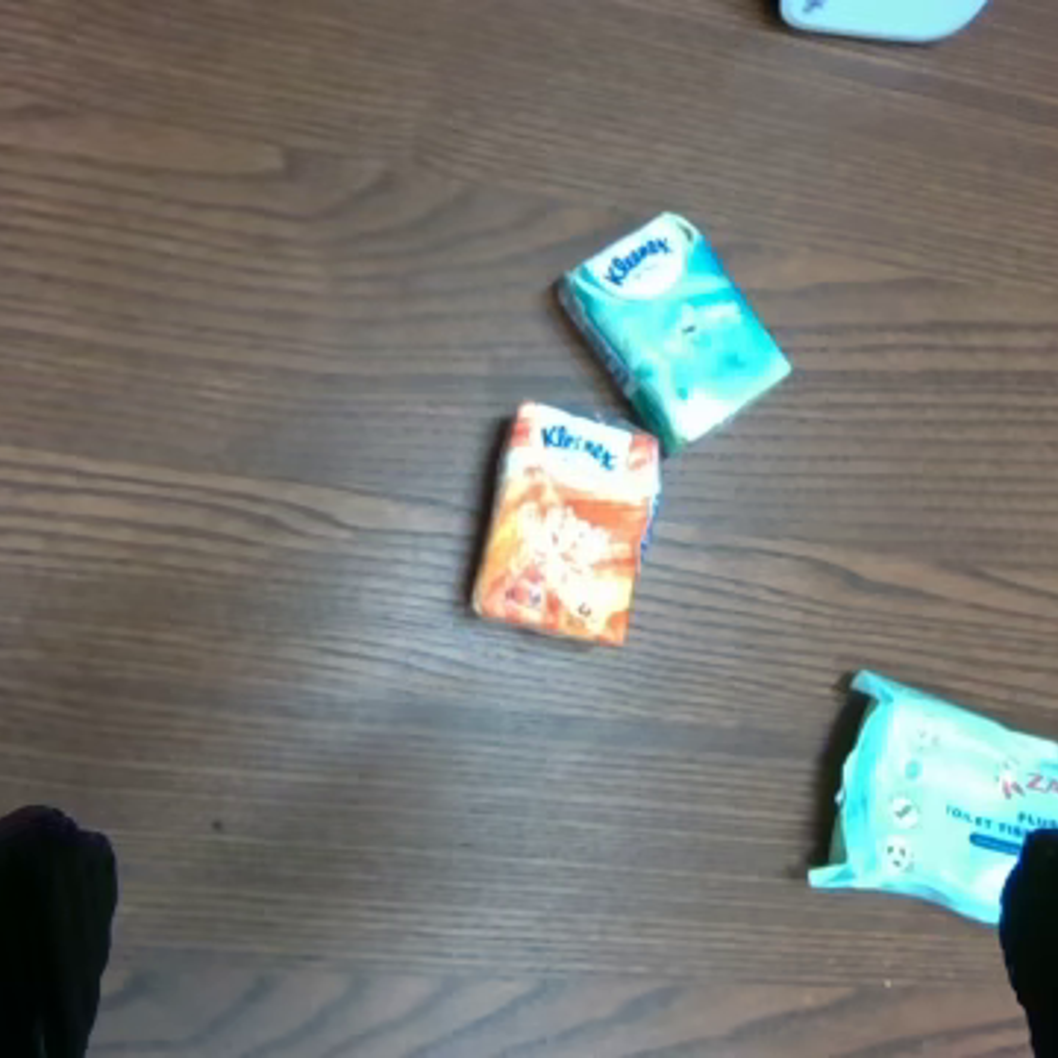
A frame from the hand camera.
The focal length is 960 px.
Using top-left origin pixel coordinates, which of the orange packet located at x=577, y=495 or the teal packet located at x=953, y=783 has the minimum vertical coordinate?
Answer: the orange packet
Starting at the orange packet located at x=577, y=495 in the picture, which horizontal direction leads toward the teal packet located at x=953, y=783, left or right?
Answer: right
If your eyes travel up the frame, which of the orange packet located at x=577, y=495 or the teal packet located at x=953, y=783 is the final one they meet?
Answer: the orange packet
In a mirror-image copy of this photo, is the teal packet located at x=953, y=783 to the left or right of the orange packet located at x=577, y=495?
Answer: left
